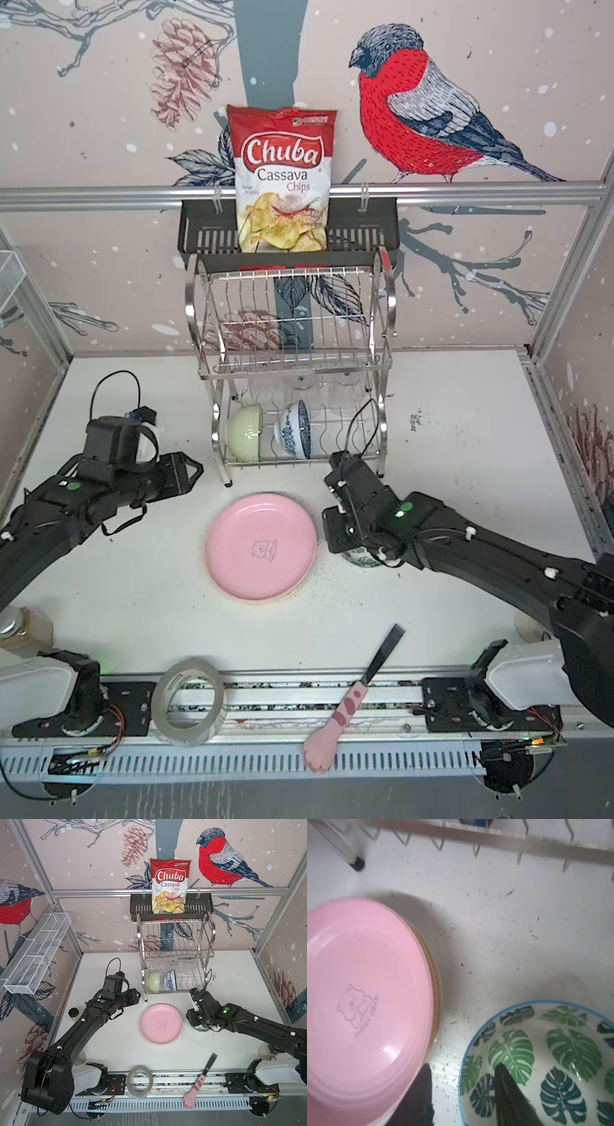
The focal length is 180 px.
Q: Quick one: fingertip distance to the glossy leaf-print bowl at pixel (574, 1048)?
A. 0.105 metres B. 0.069 metres C. 0.045 metres D. 0.162 metres
A: A. 0.105 metres
